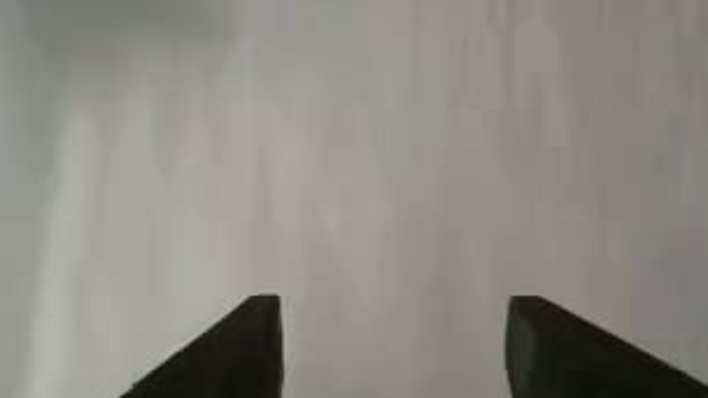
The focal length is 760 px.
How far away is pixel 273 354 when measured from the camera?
92mm

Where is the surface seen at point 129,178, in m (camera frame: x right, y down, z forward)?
(-0.079, -0.007, 0.258)

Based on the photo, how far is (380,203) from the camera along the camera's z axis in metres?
0.264

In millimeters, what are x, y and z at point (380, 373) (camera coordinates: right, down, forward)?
(8, 58, 250)

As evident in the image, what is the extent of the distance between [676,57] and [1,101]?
0.247 metres

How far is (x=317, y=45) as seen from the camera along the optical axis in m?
0.276

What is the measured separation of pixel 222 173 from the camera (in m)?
0.261

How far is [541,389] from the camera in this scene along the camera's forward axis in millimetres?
91

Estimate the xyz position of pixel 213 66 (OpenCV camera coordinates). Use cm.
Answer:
(-5.1, -4.8, 27.0)

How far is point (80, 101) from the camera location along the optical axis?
0.262m

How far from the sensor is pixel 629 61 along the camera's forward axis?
0.938 ft

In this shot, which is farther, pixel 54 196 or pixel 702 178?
pixel 702 178

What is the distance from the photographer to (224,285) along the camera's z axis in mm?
252

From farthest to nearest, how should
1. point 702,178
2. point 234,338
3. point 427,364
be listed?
point 702,178, point 427,364, point 234,338

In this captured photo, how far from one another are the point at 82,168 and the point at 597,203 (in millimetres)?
181

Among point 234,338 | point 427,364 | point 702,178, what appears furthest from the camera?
point 702,178

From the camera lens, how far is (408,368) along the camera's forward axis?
25.1 centimetres

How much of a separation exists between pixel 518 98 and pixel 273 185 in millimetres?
94

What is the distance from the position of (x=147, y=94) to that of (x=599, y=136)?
16.3 cm

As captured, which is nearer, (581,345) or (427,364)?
(581,345)

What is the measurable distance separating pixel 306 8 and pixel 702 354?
0.603ft

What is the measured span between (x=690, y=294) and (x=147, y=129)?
197 millimetres
